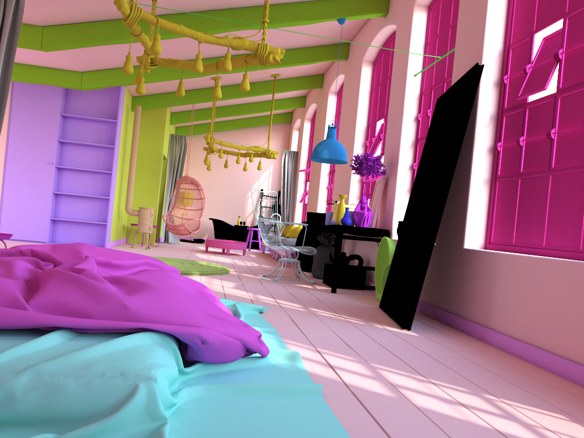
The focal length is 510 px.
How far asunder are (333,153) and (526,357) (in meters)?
4.01

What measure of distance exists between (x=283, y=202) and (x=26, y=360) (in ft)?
38.5

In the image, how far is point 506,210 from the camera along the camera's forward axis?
13.8 feet

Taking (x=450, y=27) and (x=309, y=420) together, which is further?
(x=450, y=27)

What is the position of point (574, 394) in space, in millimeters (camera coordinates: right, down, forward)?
(1513, 908, 2708)

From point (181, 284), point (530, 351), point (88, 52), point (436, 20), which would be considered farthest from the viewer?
point (88, 52)

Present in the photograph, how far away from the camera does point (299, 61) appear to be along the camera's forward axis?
8941 mm

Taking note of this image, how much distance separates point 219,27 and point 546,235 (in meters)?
4.92

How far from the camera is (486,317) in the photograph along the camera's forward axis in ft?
13.0

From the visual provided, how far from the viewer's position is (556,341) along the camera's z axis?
316cm

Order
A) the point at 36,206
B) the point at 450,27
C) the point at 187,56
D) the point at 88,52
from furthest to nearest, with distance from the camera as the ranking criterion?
1. the point at 36,206
2. the point at 187,56
3. the point at 88,52
4. the point at 450,27

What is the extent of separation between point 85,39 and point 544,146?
18.1ft

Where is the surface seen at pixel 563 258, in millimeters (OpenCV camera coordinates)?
(1861, 231, 3463)

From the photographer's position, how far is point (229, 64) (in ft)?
15.9

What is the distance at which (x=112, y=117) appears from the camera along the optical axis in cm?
942

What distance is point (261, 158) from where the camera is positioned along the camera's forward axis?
15.1 meters

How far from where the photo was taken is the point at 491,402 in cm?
242

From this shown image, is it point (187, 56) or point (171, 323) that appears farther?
point (187, 56)

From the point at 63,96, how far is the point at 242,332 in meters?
8.23

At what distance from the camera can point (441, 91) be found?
5.65 metres

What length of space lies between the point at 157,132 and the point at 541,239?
9.39 m

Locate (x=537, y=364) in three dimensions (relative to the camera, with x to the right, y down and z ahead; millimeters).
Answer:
(1593, 908, 3282)
